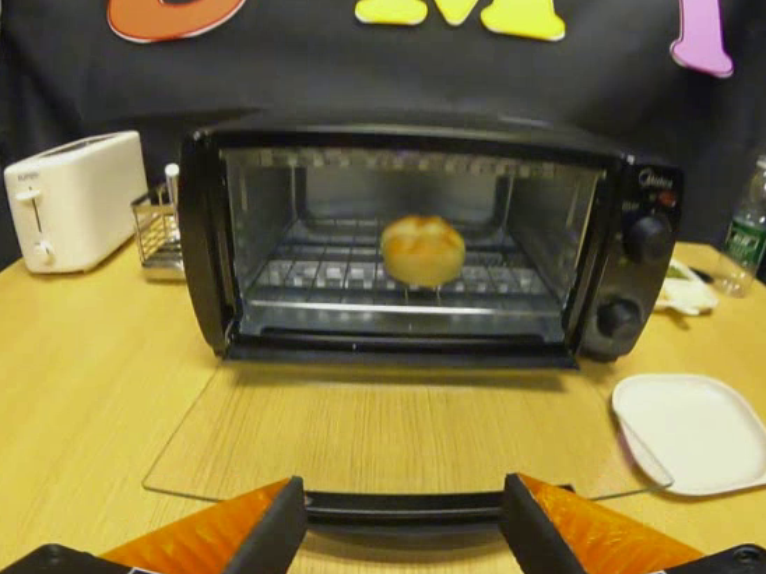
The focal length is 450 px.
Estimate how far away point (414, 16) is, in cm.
53.3
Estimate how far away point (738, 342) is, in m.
0.382
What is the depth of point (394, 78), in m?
0.570
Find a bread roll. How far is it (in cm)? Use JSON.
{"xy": [424, 249], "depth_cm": 33.1}
